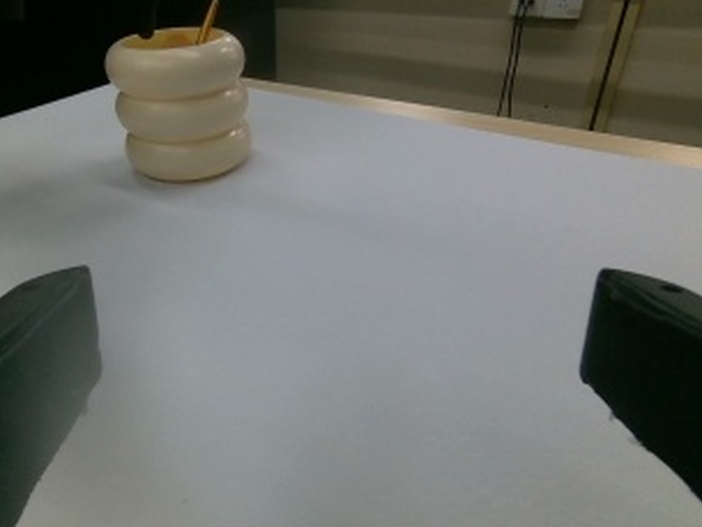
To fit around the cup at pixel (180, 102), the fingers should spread 4 inches.
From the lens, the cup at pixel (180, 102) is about 14 inches away.
